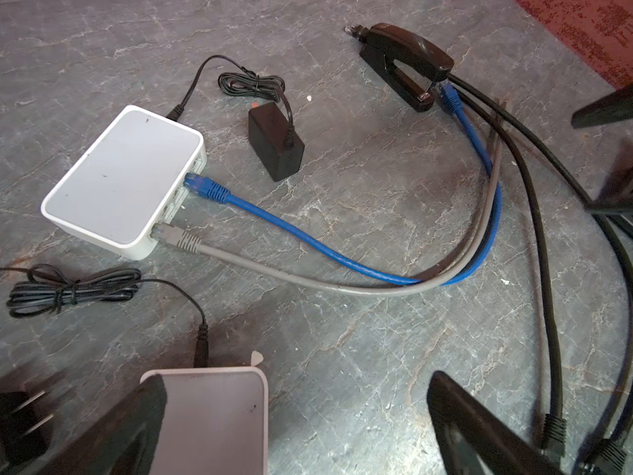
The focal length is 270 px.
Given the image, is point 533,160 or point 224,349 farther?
point 533,160

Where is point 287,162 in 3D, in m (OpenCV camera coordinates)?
(-0.024, -0.058, 0.217)

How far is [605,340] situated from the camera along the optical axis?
24.4cm

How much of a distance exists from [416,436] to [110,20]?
1.478 feet

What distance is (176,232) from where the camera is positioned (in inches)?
7.08

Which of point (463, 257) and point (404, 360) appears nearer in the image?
point (404, 360)

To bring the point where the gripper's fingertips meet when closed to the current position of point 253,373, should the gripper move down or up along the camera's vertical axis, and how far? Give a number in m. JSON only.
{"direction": "down", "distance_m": 0.023}

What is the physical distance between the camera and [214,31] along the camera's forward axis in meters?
0.293

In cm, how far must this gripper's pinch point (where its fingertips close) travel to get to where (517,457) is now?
6.1

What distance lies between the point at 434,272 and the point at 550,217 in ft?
0.507

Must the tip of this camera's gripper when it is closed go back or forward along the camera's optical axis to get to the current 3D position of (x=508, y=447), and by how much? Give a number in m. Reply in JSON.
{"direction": "back", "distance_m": 0.027}

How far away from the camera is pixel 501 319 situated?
0.230 metres

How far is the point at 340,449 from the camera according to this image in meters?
0.167

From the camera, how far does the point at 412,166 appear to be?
0.275 metres

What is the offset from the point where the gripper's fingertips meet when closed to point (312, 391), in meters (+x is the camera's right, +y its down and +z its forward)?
(0.005, 0.044, 0.082)

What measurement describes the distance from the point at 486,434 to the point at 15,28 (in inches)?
17.45

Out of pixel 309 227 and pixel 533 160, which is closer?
pixel 309 227

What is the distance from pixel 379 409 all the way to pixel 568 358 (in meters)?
0.167

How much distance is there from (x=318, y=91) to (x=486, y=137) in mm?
196

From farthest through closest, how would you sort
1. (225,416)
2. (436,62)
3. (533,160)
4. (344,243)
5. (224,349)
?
(533,160)
(436,62)
(344,243)
(224,349)
(225,416)

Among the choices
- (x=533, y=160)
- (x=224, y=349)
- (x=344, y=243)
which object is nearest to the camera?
(x=224, y=349)

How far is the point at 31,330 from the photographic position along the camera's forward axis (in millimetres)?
152

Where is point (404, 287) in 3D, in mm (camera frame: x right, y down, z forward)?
(64, 34, 202)

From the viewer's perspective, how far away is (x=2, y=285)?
0.157 m

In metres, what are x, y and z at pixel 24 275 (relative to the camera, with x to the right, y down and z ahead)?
(-0.194, 0.023, 0.162)

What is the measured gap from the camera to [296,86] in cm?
28.6

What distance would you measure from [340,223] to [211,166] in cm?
12.1
